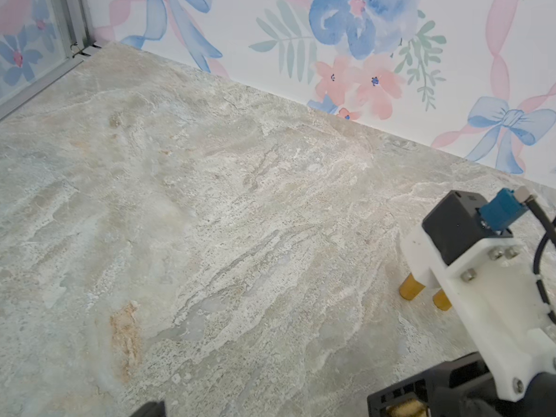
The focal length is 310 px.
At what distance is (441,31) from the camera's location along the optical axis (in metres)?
0.444

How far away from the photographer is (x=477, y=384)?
0.125m

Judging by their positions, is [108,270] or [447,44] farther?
[447,44]

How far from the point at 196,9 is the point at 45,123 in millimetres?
256

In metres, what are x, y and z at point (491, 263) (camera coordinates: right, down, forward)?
(0.107, 0.026, 0.144)

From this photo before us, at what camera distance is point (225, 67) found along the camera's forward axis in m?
0.539

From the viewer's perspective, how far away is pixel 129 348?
0.237 metres

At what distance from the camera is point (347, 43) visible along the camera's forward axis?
481 mm

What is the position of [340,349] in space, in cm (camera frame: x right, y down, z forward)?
(5.5, 11.5, 25.9)

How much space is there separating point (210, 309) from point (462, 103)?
0.490 meters

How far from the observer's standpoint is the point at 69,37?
526 mm

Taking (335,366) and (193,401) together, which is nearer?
(193,401)

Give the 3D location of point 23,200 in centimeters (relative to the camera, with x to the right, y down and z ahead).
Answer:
(-22.1, -0.5, 30.8)

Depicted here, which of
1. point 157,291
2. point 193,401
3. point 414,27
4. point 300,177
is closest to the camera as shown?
point 193,401

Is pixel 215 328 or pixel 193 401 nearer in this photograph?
pixel 193 401

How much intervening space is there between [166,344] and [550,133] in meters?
0.643

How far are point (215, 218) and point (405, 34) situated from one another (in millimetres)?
372

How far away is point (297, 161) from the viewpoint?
1.385 feet

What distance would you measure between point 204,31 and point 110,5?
0.136 metres

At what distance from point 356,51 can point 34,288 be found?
470 mm

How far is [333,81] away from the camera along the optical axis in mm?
518

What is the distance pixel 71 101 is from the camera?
410mm

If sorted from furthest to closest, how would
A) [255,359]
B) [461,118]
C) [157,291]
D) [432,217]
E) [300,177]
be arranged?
[461,118] > [300,177] > [157,291] > [255,359] > [432,217]
